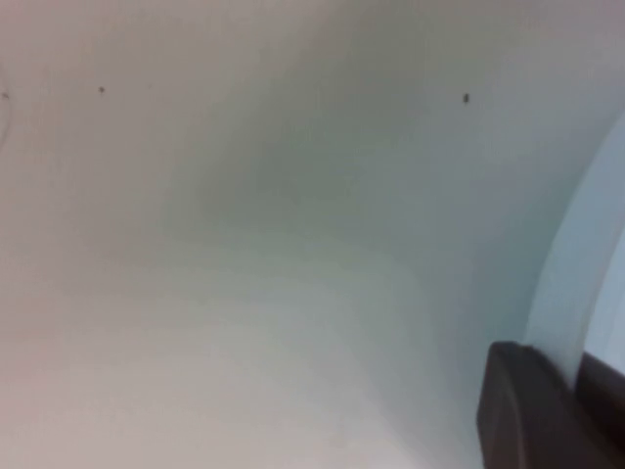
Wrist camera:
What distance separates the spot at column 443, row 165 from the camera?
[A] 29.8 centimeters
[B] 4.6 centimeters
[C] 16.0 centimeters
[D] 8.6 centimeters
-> [C] 16.0 centimeters
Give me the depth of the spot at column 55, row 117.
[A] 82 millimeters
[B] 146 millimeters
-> [B] 146 millimeters
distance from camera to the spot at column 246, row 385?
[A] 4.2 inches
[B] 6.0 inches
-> [B] 6.0 inches
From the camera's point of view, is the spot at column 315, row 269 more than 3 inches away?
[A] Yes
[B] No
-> [A] Yes
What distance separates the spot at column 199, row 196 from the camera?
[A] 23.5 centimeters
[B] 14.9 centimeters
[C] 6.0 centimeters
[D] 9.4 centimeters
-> [B] 14.9 centimeters
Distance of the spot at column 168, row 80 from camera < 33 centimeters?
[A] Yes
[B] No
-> [A] Yes
